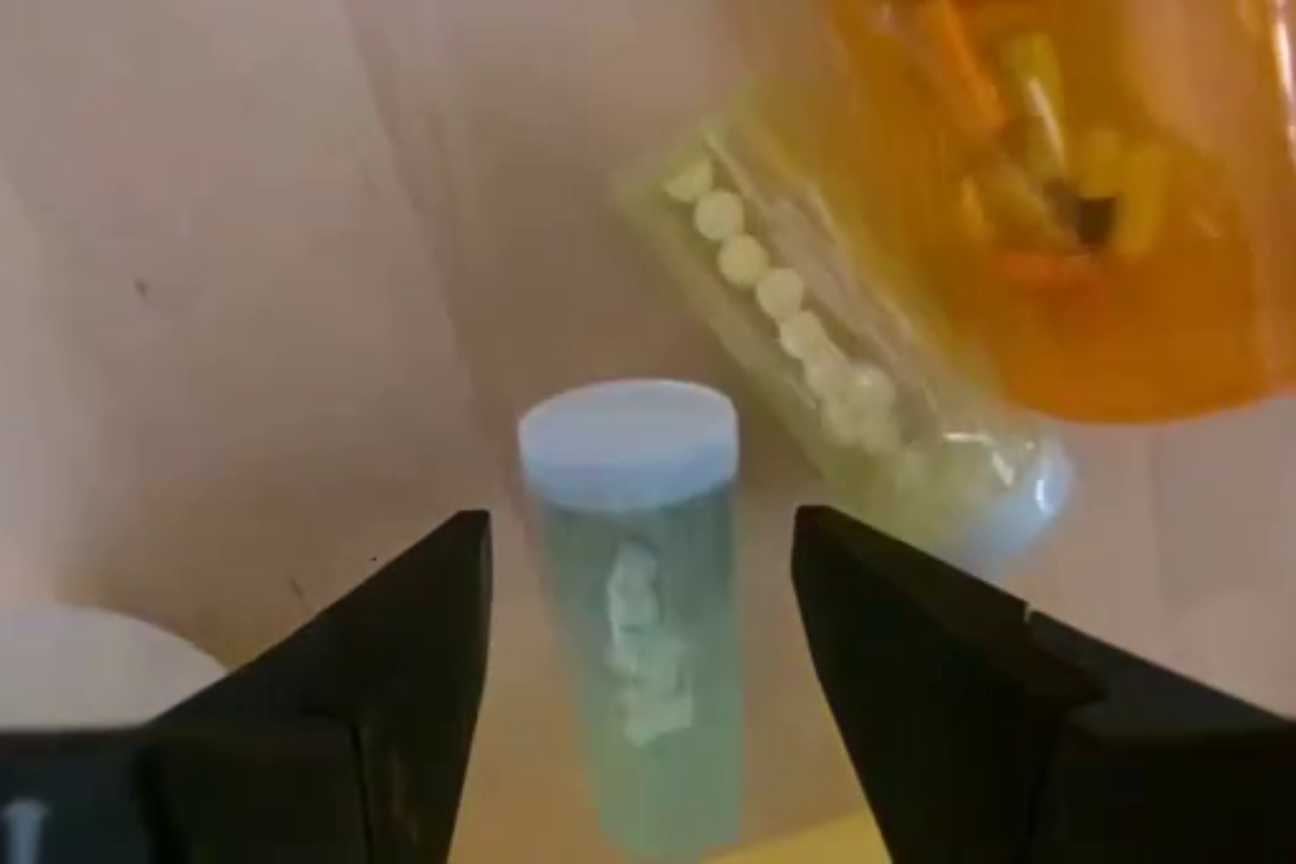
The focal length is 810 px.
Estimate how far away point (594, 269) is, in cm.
10.5
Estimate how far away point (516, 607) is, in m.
0.117
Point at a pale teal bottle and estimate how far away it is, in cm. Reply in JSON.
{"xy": [632, 443], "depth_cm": 9.9}
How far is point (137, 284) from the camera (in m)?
0.102
